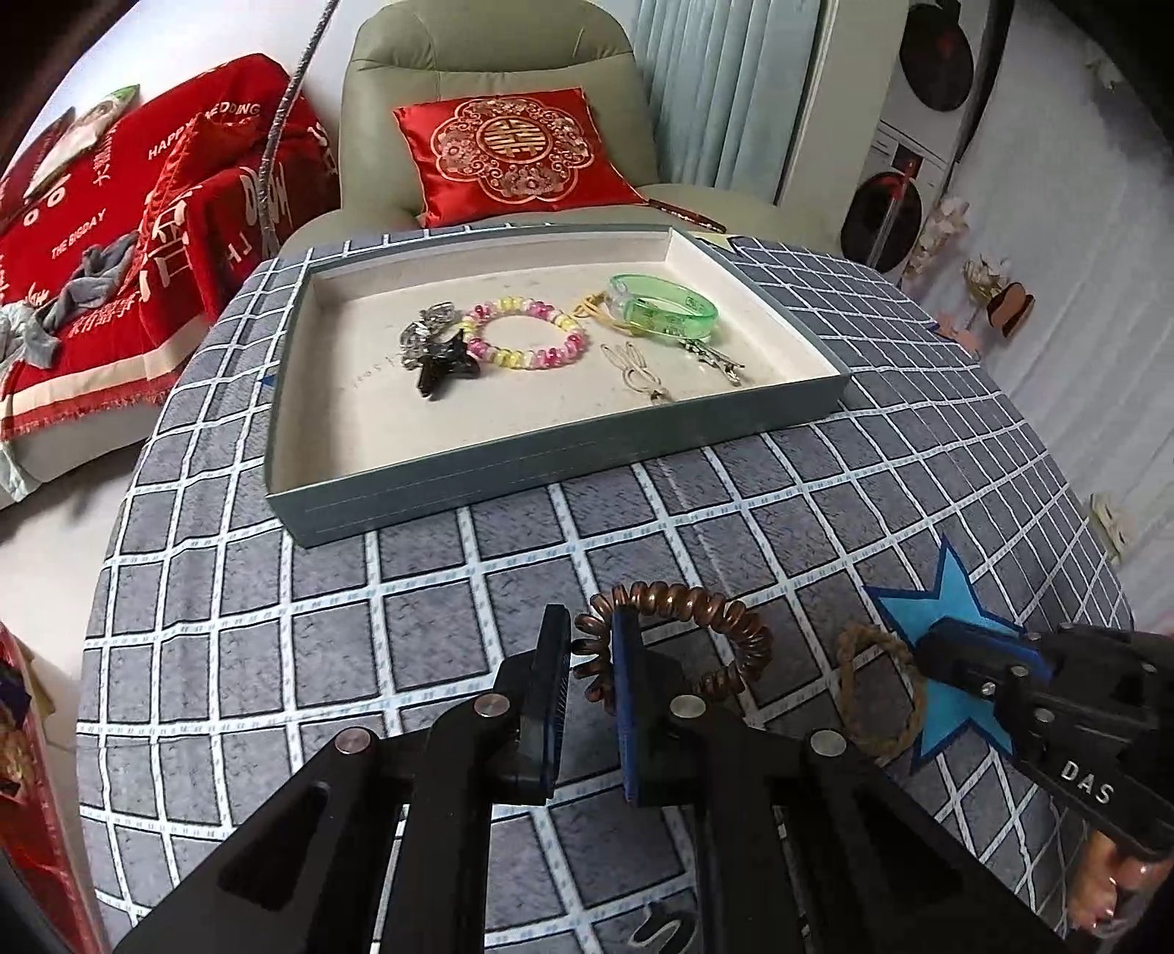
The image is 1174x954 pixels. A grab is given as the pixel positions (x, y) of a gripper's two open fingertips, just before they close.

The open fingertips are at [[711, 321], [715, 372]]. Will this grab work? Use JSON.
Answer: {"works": false, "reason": "finger_hits_object"}

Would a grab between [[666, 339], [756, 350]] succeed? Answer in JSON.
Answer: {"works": false, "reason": "finger_hits_object"}

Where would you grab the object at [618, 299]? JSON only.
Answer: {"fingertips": [[588, 291], [719, 324]]}

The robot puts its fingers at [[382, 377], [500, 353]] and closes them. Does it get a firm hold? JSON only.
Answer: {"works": true}

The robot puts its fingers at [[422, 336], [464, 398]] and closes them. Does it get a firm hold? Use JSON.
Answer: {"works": false, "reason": "finger_hits_object"}

